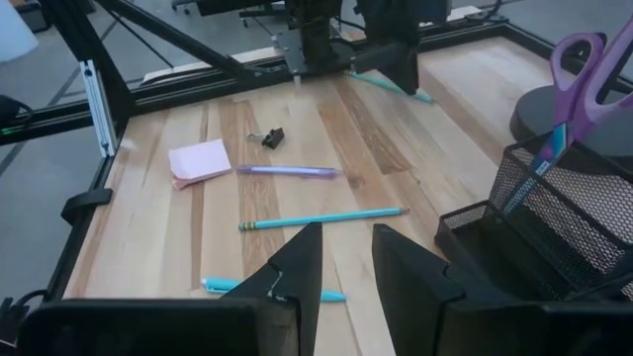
> Calculate the gripper-frame translation, excluding approach, that aligns the gripper with the teal pen at pixel (216, 285).
Shift it 0.11 m left and 0.15 m down.
> What distance is the small black clip at pixel (273, 137) from the camera at?
Somewhere near 0.45 m.
> In order to align with the small black clip at pixel (273, 137), should the arm translate left or right?
Easy: left.
